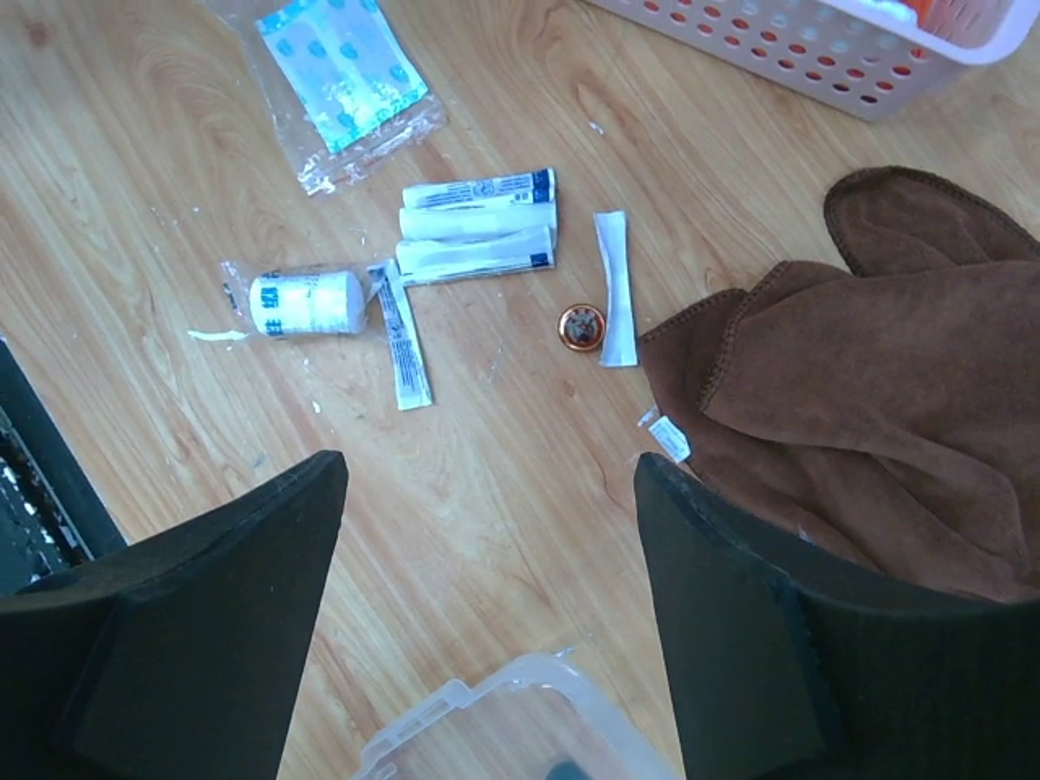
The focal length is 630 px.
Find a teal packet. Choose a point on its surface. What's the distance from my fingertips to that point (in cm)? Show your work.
Where the fingertips would meet: at (487, 469), depth ≈ 14.9 cm
Teal packet: at (348, 98), depth ≈ 35.3 cm
Ahead = object depth - fingertip depth = 35.3 - 14.9 = 20.4 cm
Right of the fingertips ≈ -8.7 cm
Down from the fingertips ≈ -18.1 cm
Straight-line distance = √(ahead² + right² + down²) = √(20.4² + (-8.7)² + (-18.1)²) = 28.6 cm
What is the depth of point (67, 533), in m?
0.374
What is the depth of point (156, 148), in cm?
36.3
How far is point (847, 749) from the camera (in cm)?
6.3
